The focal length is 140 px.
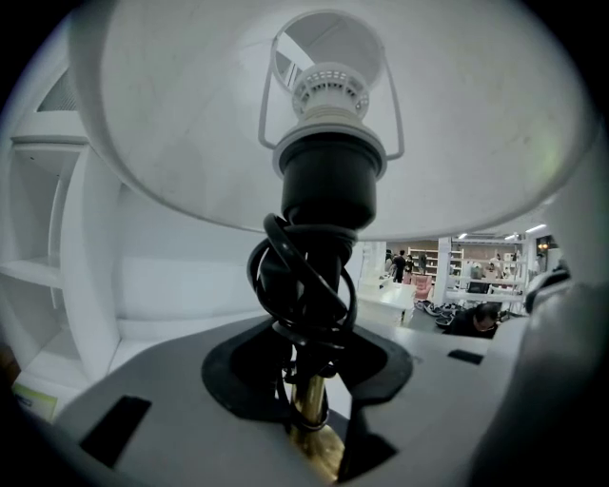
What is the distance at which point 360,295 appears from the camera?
1.208 meters

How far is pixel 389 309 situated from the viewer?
0.983 m

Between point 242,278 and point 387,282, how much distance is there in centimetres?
166.9

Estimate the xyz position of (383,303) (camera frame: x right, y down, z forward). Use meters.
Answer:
(0.636, 0.485, 1.009)

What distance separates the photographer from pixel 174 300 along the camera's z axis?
366 mm

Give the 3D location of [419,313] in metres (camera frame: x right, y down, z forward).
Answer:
(2.479, 1.516, 2.423)

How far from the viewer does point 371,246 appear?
4.513 feet

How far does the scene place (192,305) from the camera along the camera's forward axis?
405mm

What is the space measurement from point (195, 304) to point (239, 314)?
17.5 centimetres

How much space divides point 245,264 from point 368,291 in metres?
1.157

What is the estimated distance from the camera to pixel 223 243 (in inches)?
19.28

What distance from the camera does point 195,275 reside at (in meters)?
0.421

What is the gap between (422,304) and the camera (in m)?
2.723

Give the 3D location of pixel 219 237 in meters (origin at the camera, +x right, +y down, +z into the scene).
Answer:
(-0.308, -0.021, 0.480)

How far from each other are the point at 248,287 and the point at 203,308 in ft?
0.634

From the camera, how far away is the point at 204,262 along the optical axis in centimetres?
44.3
